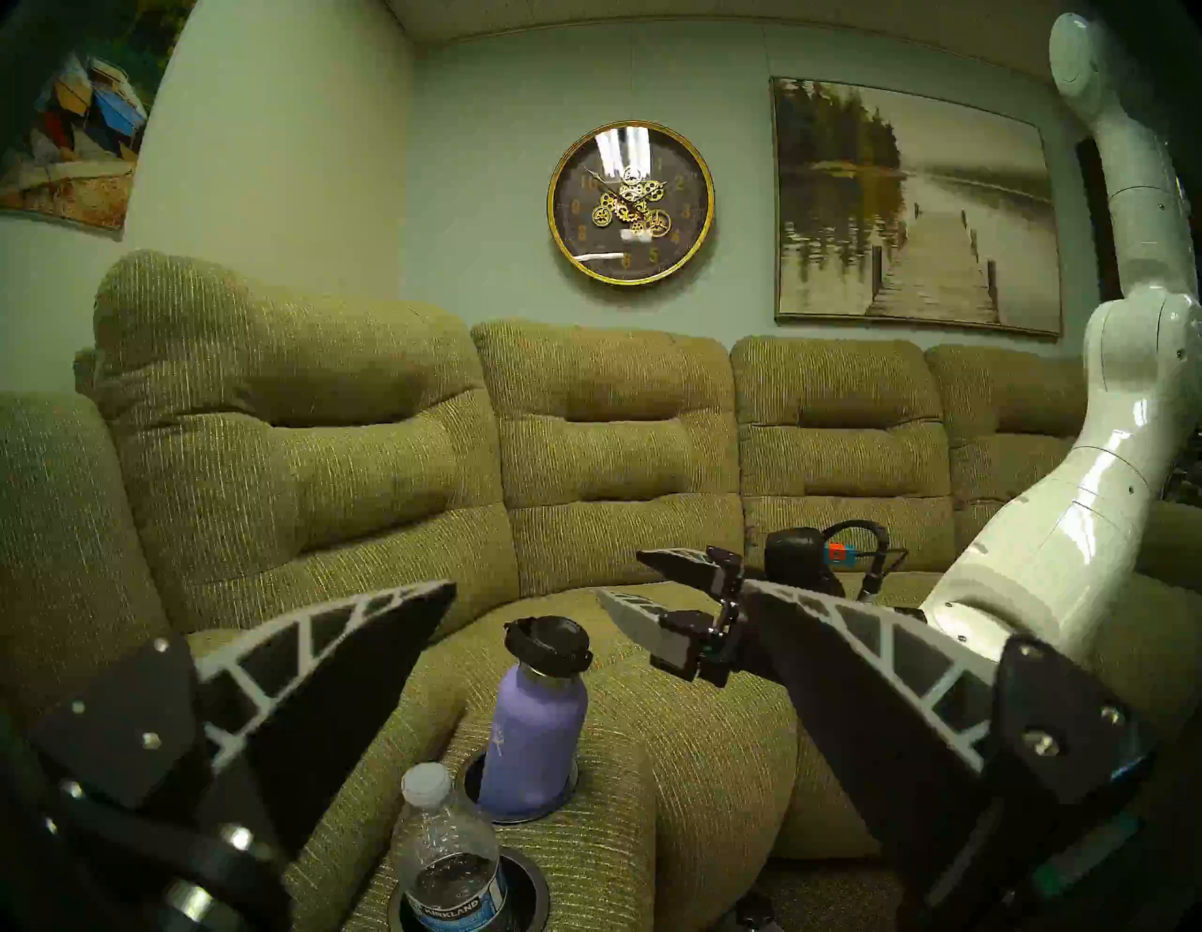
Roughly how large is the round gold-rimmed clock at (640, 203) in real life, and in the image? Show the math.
True size ≈ 60.1 cm
Opposite edges: (547, 203), (714, 203)
Size in the image = 714 - 547 = 167 px
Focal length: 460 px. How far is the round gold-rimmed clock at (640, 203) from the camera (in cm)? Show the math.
Distance from the camera = focal length × true size / size in the image = 460 × 60.1 / 167 = 165.5 cm
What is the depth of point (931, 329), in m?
1.54
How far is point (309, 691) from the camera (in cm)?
6.6
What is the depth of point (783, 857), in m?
0.70
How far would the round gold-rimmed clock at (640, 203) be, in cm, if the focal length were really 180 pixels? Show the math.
Distance from the camera = focal length × true size / size in the image = 180 × 60.1 / 167 = 64.8 cm
